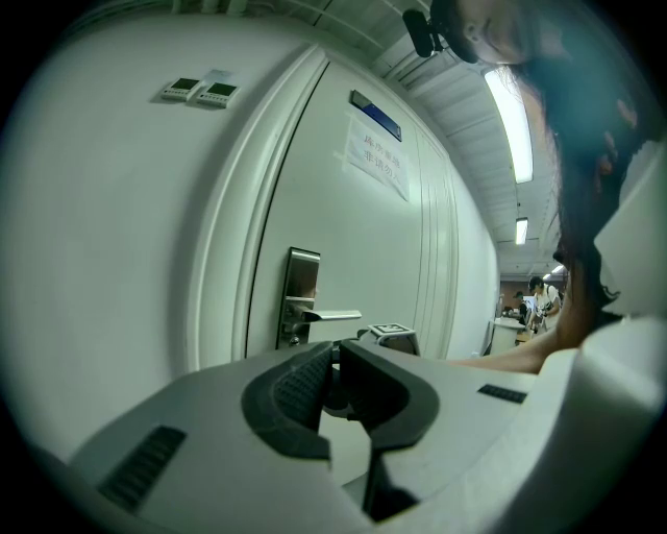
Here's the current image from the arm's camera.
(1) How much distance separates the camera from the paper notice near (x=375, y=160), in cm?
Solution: 47.2
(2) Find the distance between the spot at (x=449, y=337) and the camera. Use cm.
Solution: 72.6
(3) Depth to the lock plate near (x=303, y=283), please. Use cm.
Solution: 33.2
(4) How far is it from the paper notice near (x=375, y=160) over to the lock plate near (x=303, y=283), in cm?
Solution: 47.3
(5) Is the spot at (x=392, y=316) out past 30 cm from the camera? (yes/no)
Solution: yes
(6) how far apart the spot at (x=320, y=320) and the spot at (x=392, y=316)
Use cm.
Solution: 32.2
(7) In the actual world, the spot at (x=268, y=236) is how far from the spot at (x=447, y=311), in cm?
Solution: 93.9
